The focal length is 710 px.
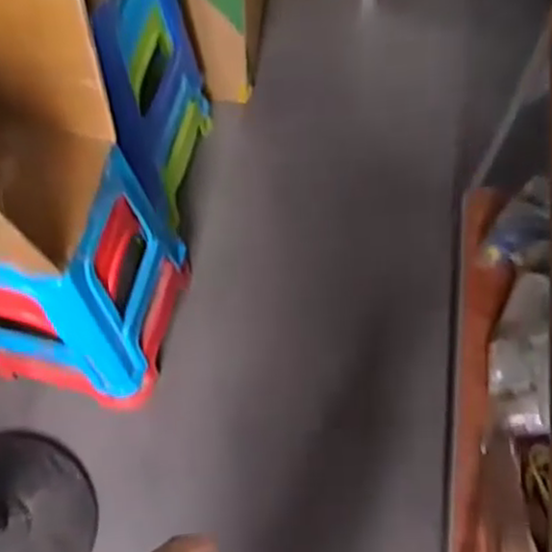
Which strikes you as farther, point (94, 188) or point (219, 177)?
point (219, 177)

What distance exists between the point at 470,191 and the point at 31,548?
117.9cm

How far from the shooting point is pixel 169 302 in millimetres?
1497

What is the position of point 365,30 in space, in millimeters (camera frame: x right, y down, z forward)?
(235, -639, 2072)

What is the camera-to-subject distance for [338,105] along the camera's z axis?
2194 millimetres

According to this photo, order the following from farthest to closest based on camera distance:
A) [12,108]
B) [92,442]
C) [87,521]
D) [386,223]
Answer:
[386,223], [92,442], [87,521], [12,108]

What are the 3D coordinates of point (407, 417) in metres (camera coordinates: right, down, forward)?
(0.335, 0.370, 1.811)

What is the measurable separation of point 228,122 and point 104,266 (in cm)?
76.0

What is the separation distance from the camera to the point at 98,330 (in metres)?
1.24

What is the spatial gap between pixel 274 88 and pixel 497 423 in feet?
4.10

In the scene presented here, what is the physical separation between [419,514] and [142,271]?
37.33 inches

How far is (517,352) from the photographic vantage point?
1385 mm

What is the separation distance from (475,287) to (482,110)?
0.73 meters

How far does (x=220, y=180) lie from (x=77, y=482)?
0.86 meters

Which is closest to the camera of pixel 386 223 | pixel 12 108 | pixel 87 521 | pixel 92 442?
pixel 12 108

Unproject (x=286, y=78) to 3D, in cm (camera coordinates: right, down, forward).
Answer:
(2.3, -54.6, 217.2)

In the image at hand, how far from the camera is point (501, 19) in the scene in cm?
198.8

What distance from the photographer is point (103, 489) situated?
157.0 centimetres

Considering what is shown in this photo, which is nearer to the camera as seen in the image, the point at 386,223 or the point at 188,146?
the point at 188,146

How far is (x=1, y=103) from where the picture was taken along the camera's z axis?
3.653ft

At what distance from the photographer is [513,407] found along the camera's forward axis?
4.479 ft

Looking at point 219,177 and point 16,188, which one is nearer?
point 16,188

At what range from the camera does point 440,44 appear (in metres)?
1.97
